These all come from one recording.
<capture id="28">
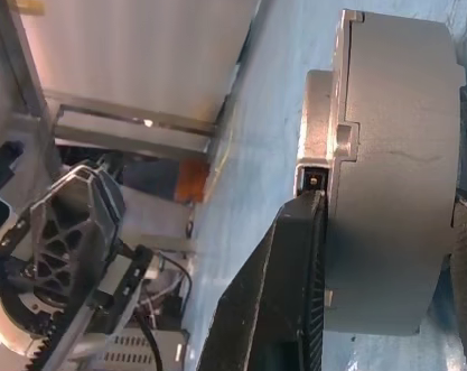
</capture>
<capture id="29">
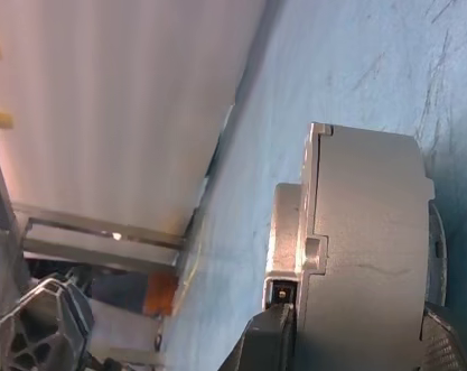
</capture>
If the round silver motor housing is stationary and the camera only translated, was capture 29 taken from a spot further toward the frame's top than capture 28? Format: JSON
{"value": "yes"}

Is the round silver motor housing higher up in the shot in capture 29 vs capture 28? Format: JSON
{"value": "no"}

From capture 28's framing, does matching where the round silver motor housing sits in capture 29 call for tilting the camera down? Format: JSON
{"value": "no"}

